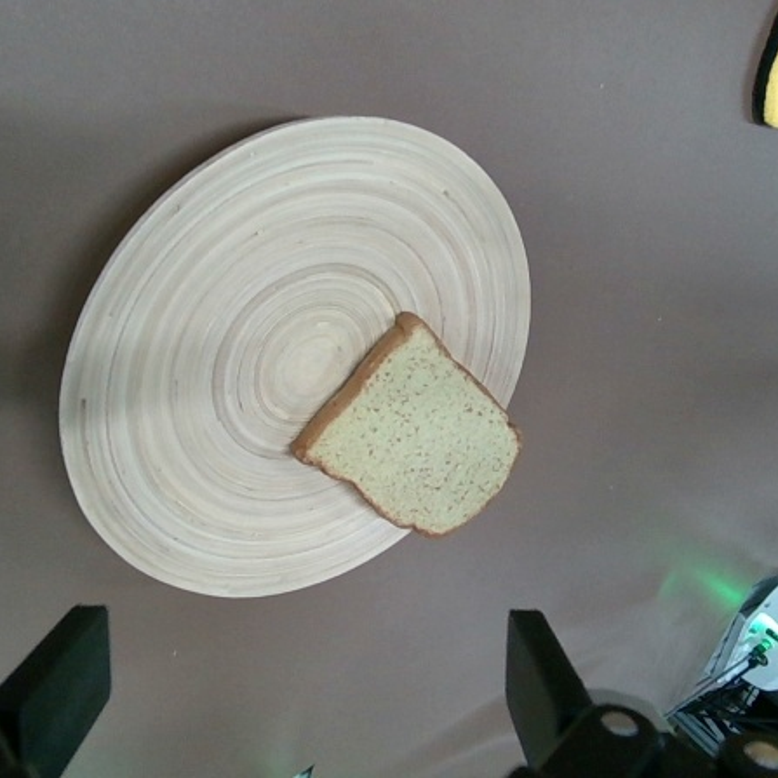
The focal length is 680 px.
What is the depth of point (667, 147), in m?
0.515
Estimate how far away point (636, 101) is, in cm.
47.6
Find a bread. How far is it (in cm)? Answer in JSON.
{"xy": [411, 430], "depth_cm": 44.3}
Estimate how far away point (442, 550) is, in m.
0.591
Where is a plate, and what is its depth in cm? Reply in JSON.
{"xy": [253, 286], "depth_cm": 36.9}
